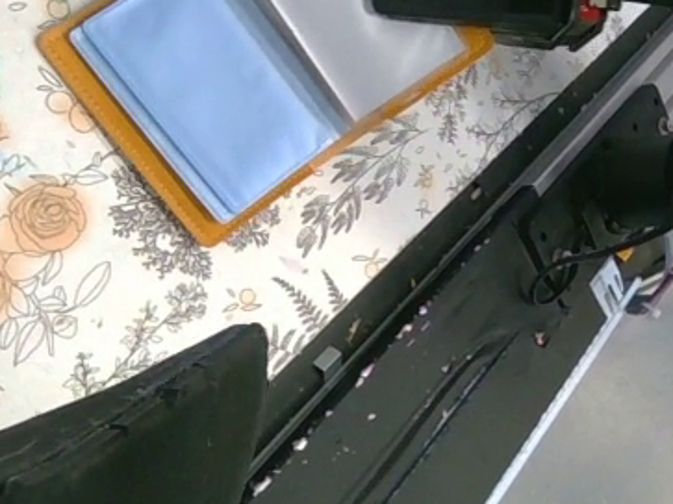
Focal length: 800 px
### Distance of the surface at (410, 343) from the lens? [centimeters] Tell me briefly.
The depth of the surface at (410, 343) is 43.7 centimeters.

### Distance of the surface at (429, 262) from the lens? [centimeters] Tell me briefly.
The depth of the surface at (429, 262) is 45.2 centimeters.

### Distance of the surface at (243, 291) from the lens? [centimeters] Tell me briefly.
The depth of the surface at (243, 291) is 38.0 centimeters.

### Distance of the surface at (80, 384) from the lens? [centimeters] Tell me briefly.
The depth of the surface at (80, 384) is 33.7 centimeters.

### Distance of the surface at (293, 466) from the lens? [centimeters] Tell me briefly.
The depth of the surface at (293, 466) is 39.0 centimeters.

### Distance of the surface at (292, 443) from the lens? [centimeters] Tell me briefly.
The depth of the surface at (292, 443) is 39.2 centimeters.

